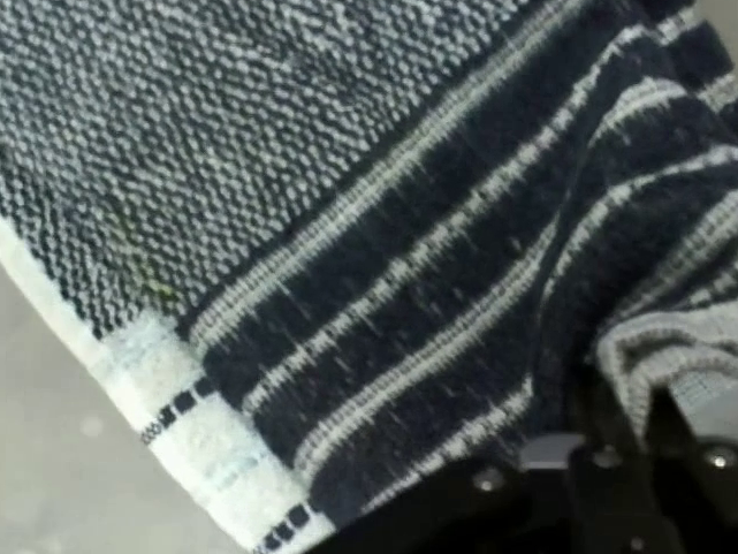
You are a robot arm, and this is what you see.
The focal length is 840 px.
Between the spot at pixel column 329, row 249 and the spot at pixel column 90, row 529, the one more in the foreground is the spot at pixel column 329, row 249.
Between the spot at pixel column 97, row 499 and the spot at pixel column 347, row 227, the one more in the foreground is the spot at pixel column 347, row 227.
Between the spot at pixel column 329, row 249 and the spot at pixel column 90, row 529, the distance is 121 mm.
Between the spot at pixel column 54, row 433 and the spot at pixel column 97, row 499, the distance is 24 mm.
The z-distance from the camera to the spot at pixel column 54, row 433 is 265 mm.
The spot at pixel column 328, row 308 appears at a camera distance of 233 mm.
